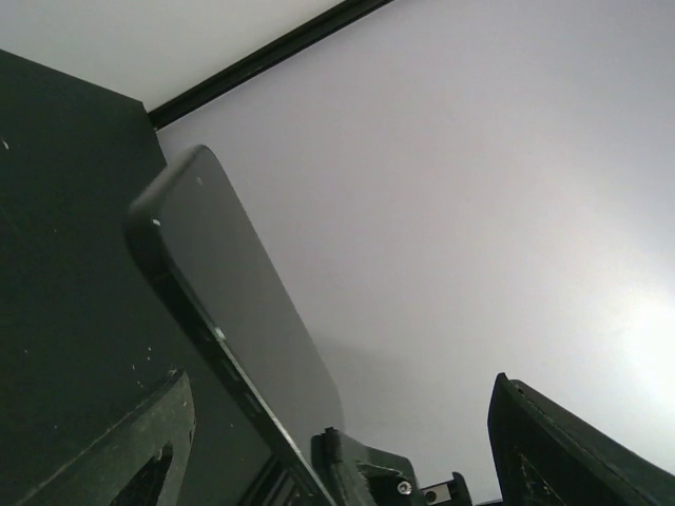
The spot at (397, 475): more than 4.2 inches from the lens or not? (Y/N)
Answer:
Y
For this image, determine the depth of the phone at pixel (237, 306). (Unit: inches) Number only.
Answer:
4.8
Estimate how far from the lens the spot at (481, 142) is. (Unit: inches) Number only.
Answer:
27.9
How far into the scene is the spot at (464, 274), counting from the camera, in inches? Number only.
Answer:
29.0
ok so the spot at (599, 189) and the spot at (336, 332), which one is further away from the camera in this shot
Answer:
spot at (336, 332)
